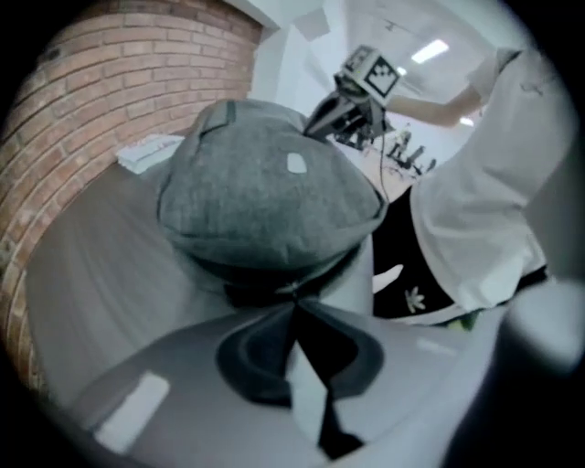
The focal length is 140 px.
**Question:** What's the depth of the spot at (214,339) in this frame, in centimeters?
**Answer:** Measured from the camera, the spot at (214,339) is 4.6 centimeters away.

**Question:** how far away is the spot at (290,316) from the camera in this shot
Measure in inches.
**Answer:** In camera coordinates, the spot at (290,316) has a depth of 3.8 inches.

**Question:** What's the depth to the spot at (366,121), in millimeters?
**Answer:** From the viewpoint of this photo, the spot at (366,121) is 185 millimeters away.

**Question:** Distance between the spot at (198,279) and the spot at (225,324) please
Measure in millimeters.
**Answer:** The straight-line distance between the spot at (198,279) and the spot at (225,324) is 94 millimeters.

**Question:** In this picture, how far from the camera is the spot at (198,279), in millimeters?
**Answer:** Relative to the camera, the spot at (198,279) sits at a depth of 127 millimeters.

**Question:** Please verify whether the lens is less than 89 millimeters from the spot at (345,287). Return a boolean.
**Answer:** false

